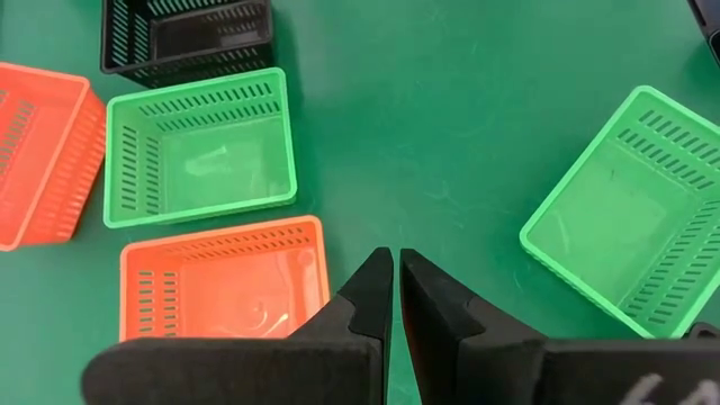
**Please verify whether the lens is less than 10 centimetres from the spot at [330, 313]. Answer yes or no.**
Yes.

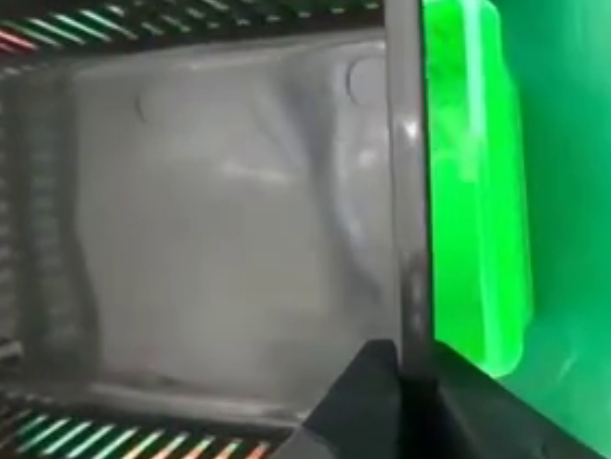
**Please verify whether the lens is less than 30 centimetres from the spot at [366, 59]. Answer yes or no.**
Yes.

